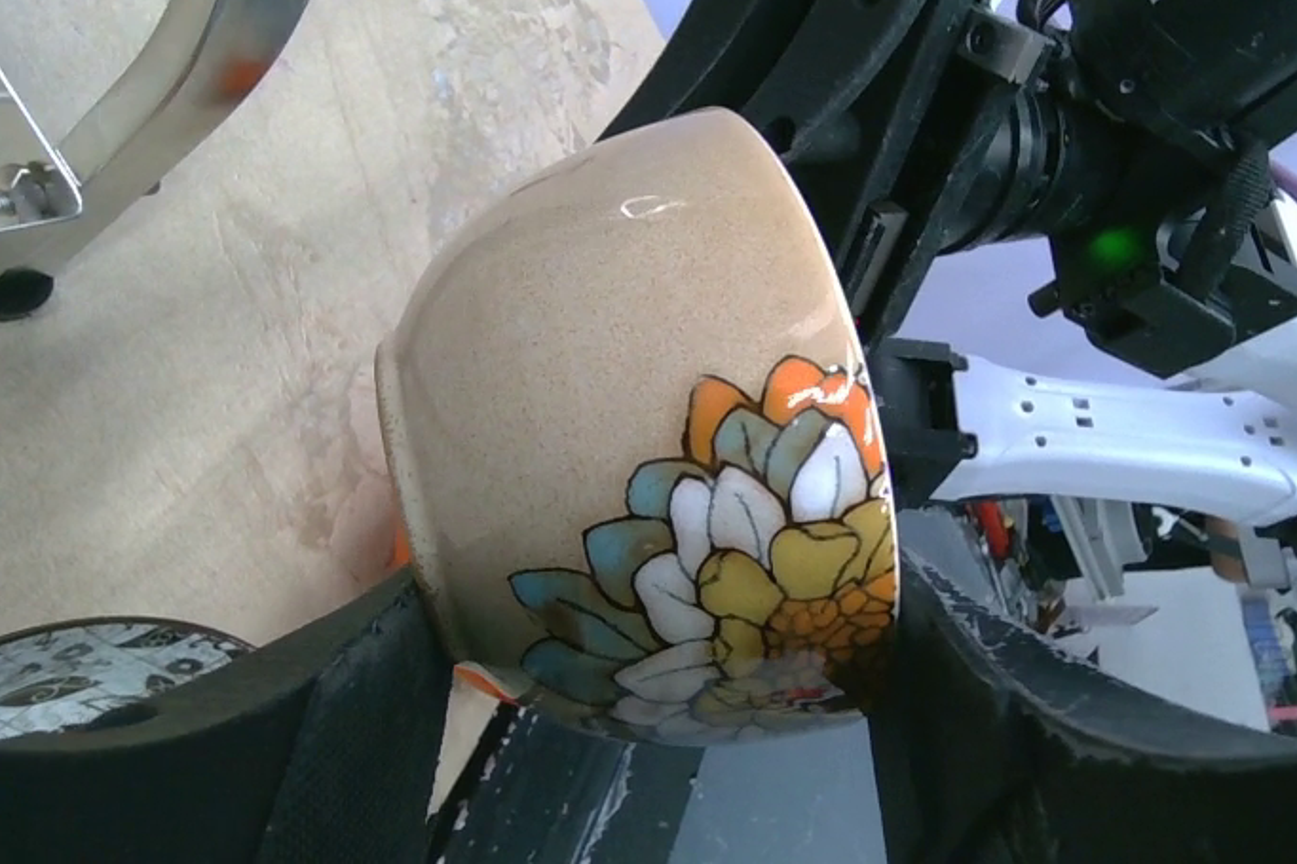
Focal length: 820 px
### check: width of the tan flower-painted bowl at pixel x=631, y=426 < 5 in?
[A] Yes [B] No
A

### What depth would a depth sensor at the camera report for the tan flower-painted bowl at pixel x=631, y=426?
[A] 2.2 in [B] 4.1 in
B

